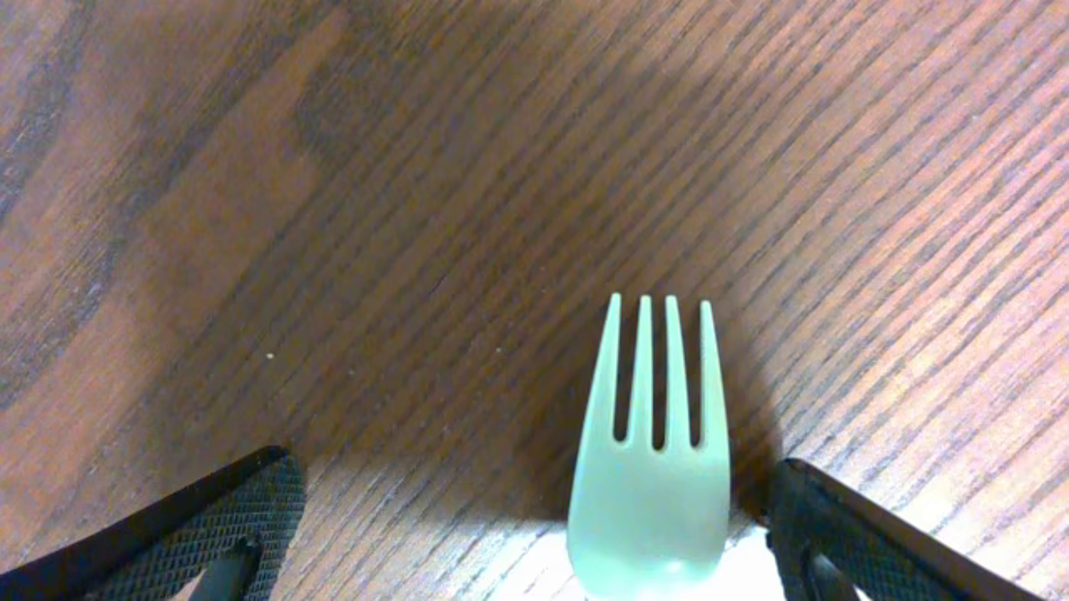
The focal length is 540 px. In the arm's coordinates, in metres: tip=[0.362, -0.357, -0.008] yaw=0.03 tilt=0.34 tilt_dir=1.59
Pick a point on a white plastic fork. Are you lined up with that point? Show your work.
White plastic fork: pixel (652, 493)
Spot straight below the gripper: (528, 495)
Offset right in the picture ≈ 0.020 m
Offset up in the picture ≈ 0.004 m
Picture right, in the arm's axes = (cos(yaw), sin(yaw)) = (cos(0.03), sin(0.03)) = (1.000, 0.030)
Picture up, in the arm's axes = (-sin(yaw), cos(yaw)) = (-0.030, 1.000)
Move = offset right × picture right + offset up × picture up = 0.020 × (1.000, 0.030) + 0.004 × (-0.030, 1.000) = (0.020, 0.005) m
Goal = tip + move = (0.362, -0.357) + (0.020, 0.005) = (0.382, -0.352) m
Length of the move = √(0.020² + 0.005²) = 0.021 m
Lined up (within 0.02 m)? 0.021 ≥ 0.02, so no
